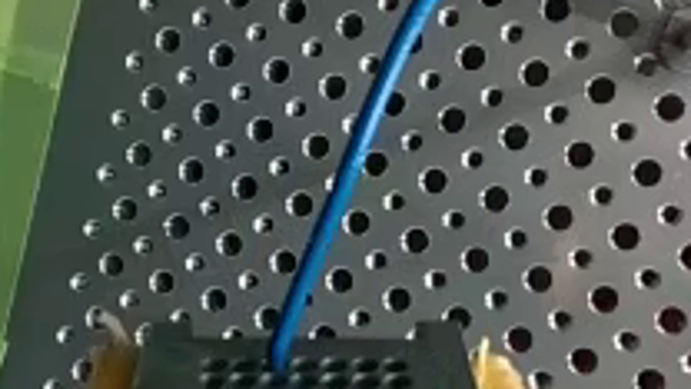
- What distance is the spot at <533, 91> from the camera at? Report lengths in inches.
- Estimated at 12.3 in.
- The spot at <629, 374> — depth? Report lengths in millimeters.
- Around 309 mm.
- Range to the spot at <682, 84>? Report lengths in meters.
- It's 0.304 m away.
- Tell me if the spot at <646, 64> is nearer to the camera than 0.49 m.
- Yes
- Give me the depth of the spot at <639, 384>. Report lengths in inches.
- Maybe 12.3 in.
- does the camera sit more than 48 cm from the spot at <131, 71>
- No
